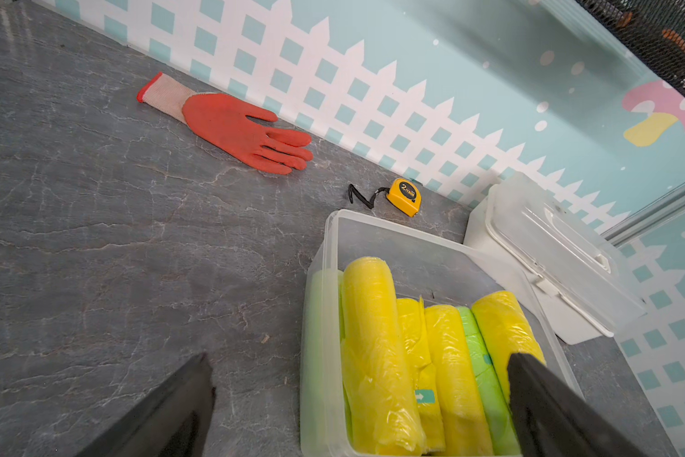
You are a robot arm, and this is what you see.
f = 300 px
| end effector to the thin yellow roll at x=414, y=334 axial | 159 mm |
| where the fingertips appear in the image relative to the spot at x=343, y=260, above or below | Below |
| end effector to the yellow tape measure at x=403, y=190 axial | 404 mm |
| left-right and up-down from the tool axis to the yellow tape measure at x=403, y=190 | 79 mm to the right, 126 mm down |
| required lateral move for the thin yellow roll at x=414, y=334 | Right |
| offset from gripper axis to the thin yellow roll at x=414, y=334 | 60 mm to the right, 166 mm down |
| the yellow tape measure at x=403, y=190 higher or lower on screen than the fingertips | Higher |
